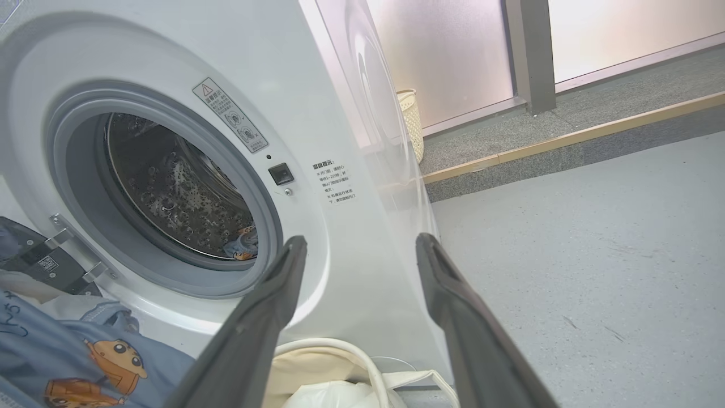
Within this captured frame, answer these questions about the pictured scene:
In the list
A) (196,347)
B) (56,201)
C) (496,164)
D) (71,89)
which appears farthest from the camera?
(496,164)

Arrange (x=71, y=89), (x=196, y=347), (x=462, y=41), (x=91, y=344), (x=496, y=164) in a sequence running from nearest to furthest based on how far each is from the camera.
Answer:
(x=91, y=344) → (x=71, y=89) → (x=196, y=347) → (x=496, y=164) → (x=462, y=41)

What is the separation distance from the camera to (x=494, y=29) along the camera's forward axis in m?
1.044

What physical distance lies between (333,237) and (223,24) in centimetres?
23.3

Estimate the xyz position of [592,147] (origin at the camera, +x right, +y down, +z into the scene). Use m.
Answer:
(0.725, -0.176, 0.847)

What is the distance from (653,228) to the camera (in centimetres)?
62.9

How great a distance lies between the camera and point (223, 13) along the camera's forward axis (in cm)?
22.4

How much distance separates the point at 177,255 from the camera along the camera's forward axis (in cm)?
51.7

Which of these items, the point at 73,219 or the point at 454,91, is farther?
the point at 454,91

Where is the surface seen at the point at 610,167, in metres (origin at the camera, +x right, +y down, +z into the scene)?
(0.773, -0.111, 0.834)

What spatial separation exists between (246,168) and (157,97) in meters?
0.113

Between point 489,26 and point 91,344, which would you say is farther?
point 489,26

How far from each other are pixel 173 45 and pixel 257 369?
11.87 inches

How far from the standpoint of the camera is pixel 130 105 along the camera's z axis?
29.2 centimetres

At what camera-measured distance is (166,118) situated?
0.296m

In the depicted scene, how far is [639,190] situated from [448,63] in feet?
2.538

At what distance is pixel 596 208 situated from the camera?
73.5 cm

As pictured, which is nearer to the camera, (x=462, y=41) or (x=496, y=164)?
(x=496, y=164)

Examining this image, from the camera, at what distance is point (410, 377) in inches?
15.04

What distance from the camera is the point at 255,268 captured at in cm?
41.3

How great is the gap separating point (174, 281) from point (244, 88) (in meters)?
0.389

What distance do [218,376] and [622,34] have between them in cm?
148.2

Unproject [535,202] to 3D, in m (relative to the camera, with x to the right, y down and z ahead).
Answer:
(0.534, -0.004, 0.842)
